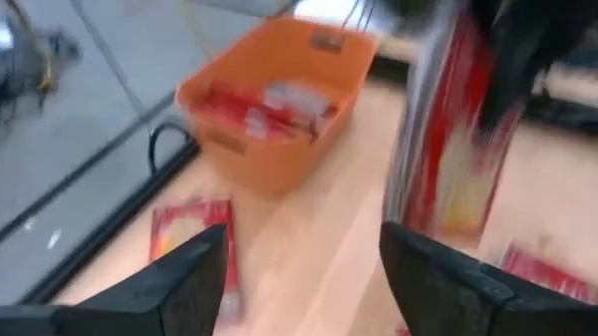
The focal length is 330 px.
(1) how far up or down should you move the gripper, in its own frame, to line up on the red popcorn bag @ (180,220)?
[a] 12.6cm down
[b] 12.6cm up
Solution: a
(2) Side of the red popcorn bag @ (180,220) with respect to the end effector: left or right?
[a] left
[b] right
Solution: a
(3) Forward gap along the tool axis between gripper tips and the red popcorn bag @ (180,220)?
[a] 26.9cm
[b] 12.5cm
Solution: a
